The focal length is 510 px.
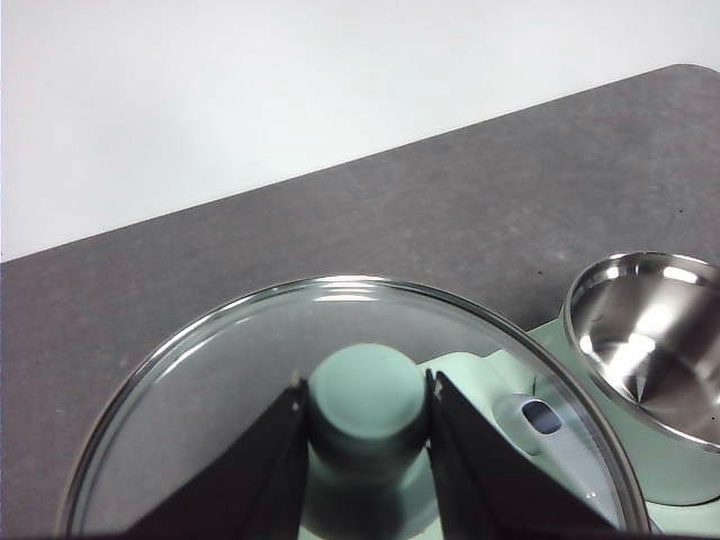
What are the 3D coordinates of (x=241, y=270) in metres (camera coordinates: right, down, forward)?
(-0.142, 0.000, 0.571)

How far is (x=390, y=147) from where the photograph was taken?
742mm

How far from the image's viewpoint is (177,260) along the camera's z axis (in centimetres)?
58.2

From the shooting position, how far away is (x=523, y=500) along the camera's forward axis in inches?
2.84

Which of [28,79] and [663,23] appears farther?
[663,23]

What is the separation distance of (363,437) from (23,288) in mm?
581

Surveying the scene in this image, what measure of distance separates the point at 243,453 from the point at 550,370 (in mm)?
123

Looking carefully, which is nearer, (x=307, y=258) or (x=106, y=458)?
(x=106, y=458)

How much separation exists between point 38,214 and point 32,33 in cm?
19.7

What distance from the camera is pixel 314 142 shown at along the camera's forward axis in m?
0.672

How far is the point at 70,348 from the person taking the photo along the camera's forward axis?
49.8cm

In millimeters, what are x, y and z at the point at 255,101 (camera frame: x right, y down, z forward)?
(-131, -197, 597)

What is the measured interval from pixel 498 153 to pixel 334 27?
28.7 centimetres

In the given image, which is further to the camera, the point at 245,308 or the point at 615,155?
the point at 615,155

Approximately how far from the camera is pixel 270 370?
180 mm

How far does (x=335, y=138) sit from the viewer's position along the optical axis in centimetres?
68.5

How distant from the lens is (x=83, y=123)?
52.5cm

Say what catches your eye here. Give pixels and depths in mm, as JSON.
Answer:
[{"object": "lid", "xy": [203, 383], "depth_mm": 172}, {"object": "small steamer", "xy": [653, 360], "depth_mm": 412}]
